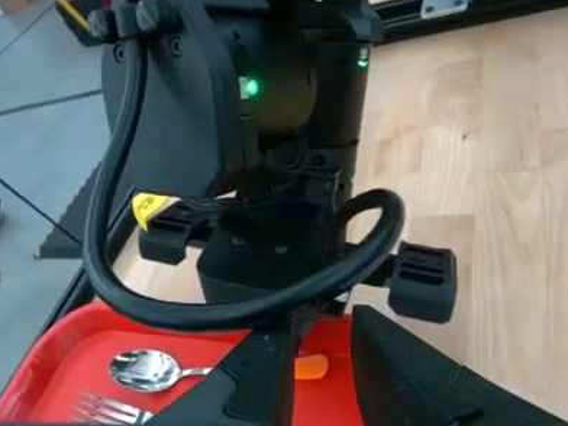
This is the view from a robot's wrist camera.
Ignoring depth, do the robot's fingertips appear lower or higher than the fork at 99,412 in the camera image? Higher
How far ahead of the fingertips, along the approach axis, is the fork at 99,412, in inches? ~8.2 inches
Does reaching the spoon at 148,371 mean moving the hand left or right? Left
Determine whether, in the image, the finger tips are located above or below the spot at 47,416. Above
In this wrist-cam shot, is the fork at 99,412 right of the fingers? No
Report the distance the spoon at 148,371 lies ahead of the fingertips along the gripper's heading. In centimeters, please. ~20.8 centimeters
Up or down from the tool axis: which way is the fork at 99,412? Down
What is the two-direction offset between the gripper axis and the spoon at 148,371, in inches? 4.3 inches left / 6.0 inches down
